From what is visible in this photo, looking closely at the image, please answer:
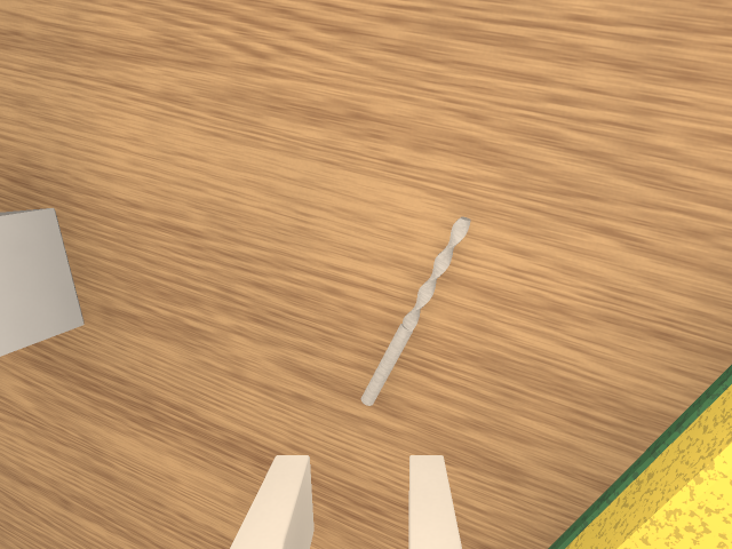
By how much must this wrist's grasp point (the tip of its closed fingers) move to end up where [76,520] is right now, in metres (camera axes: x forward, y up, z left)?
(0.113, -0.051, 0.111)

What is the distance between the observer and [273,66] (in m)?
0.137

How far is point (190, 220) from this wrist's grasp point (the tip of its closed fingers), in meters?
0.091

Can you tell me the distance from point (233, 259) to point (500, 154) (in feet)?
0.261

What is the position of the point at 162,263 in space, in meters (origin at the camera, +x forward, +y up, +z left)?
(0.169, 0.003, 0.060)

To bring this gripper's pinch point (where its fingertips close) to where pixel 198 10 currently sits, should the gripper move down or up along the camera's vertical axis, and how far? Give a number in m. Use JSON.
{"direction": "up", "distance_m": 0.110}

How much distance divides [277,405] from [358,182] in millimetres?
72

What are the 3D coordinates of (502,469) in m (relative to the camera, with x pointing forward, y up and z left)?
(0.138, -0.050, -0.035)

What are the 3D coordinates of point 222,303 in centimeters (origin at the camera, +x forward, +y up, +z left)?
(16.4, -0.8, 4.1)

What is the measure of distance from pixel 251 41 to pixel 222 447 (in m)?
0.120

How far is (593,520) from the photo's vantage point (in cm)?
12.2

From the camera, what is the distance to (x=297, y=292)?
0.496ft

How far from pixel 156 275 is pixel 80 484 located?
3.94 inches

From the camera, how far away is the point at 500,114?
4.59 inches

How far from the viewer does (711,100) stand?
0.325 feet

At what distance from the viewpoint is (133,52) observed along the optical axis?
0.505 feet

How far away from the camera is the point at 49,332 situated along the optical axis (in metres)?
0.180

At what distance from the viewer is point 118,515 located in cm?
21.2

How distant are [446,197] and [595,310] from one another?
0.042m

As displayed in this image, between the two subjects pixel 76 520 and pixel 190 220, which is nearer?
pixel 190 220

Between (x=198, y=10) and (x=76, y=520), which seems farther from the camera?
(x=76, y=520)

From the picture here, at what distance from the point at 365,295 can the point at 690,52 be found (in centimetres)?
8.8

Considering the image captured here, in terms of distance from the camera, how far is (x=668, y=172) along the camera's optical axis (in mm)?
105

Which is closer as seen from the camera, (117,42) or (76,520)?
(117,42)
